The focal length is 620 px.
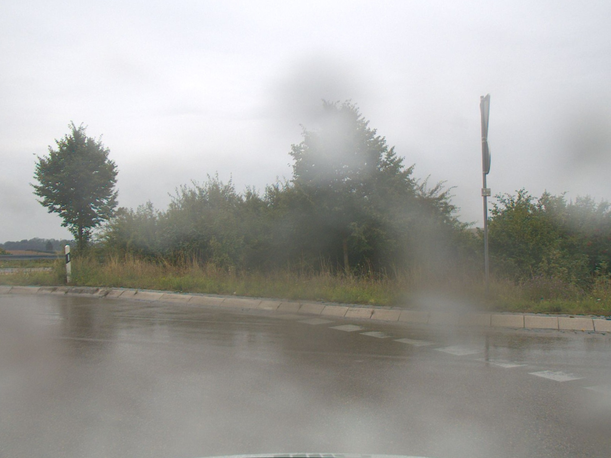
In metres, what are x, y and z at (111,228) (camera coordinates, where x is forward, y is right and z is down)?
(23.47, -7.45, -0.02)

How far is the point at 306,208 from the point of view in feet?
61.3

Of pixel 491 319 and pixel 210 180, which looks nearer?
pixel 491 319

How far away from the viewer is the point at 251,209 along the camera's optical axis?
22.9m

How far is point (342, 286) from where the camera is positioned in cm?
1316

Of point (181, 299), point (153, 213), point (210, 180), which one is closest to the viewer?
point (181, 299)

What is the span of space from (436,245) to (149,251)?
34.5 ft

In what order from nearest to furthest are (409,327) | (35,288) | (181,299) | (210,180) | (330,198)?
(409,327) → (181,299) → (35,288) → (330,198) → (210,180)

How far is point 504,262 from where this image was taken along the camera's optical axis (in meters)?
18.0

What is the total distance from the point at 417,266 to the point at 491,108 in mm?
8248

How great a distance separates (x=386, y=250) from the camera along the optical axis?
18187 mm

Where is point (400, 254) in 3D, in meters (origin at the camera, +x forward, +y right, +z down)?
(19.69, 3.01, 0.78)

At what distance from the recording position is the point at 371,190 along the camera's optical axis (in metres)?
19.9

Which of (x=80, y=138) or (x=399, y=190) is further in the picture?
(x=80, y=138)

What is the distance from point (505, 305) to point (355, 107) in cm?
1041

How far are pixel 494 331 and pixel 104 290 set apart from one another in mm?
9799

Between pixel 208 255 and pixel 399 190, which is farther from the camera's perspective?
pixel 208 255

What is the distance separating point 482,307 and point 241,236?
12.1 m

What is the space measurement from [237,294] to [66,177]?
15.1 m

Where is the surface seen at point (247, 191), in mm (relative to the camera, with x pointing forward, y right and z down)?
(25744, -2413, -1481)

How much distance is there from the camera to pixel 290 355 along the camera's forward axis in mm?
7571

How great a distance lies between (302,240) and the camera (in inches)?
805

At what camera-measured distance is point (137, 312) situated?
22950 mm
